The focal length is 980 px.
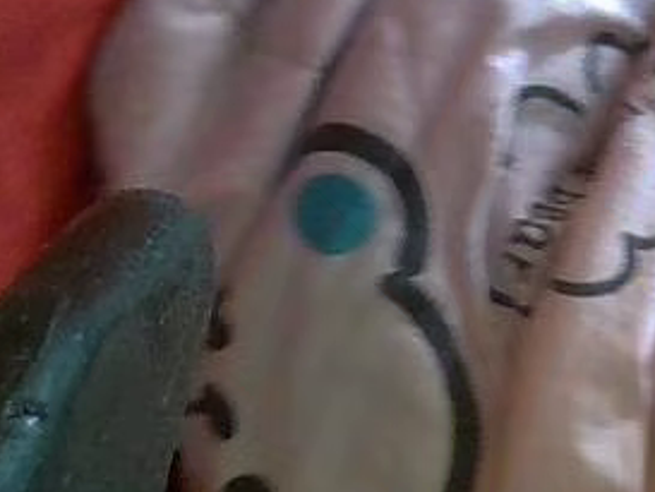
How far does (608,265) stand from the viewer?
0.297 metres

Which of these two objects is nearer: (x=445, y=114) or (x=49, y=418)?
(x=49, y=418)

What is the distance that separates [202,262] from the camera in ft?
0.330

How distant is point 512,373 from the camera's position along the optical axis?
305 mm

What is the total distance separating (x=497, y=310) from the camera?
0.308m

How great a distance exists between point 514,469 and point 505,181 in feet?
0.299

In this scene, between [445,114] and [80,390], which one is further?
[445,114]

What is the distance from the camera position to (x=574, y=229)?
302 mm

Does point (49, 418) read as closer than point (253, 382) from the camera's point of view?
Yes

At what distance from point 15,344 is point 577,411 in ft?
0.800

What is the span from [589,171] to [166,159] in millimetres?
138

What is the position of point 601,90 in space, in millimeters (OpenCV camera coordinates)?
(92, -53, 315)

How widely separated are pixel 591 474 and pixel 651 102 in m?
0.123

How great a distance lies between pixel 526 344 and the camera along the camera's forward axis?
0.990 feet

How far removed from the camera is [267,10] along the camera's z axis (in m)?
0.314

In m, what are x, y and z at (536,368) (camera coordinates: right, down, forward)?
(0.065, 0.038, 0.298)

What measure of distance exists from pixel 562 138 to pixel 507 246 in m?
0.041

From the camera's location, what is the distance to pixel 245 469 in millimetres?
360

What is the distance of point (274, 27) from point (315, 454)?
0.477 ft

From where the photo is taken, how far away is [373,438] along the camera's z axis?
1.070 feet

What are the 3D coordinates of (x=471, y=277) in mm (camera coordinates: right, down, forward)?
(46, 10, 308)
